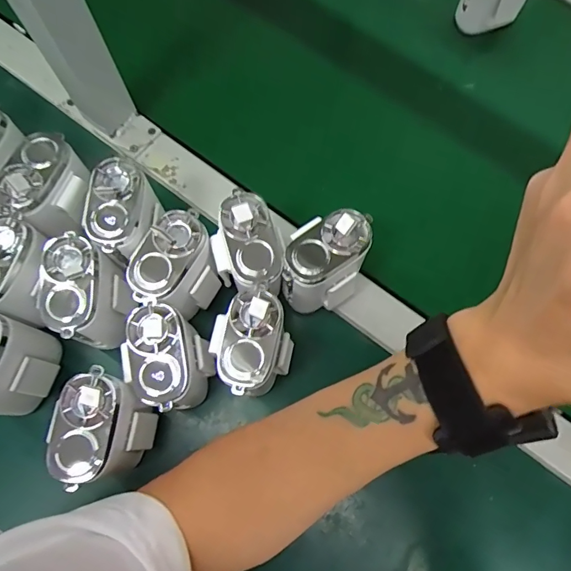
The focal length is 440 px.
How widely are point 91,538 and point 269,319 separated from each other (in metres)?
0.160

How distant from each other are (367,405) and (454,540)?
8.15 inches

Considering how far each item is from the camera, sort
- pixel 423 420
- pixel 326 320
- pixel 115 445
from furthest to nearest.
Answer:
pixel 326 320
pixel 115 445
pixel 423 420

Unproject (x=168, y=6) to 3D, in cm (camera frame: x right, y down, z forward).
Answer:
(-10.8, -25.7, 42.2)

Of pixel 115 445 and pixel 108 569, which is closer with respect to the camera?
pixel 108 569

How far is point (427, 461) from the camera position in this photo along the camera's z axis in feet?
1.113

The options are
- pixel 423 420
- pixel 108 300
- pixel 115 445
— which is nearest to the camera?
pixel 423 420

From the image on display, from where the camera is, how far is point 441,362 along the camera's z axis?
19.5cm

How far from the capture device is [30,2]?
0.975 feet

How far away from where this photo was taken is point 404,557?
0.326 meters

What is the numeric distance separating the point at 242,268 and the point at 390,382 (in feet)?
0.482

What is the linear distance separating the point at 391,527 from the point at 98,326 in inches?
10.65

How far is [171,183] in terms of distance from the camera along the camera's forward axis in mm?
421

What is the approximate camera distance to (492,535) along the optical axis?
1.078 feet

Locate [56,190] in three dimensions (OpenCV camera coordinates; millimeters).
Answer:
(-171, -71, 336)

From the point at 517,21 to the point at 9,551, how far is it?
2.095 feet

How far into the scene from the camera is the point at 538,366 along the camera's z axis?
0.163 metres

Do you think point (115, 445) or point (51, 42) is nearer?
point (115, 445)

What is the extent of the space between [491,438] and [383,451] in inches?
1.95

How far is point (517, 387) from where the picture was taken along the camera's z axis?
0.173 metres

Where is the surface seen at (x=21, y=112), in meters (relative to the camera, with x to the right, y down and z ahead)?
(-0.229, -0.150, 0.396)

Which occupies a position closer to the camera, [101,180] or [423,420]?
[423,420]

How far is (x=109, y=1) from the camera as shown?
1.169ft
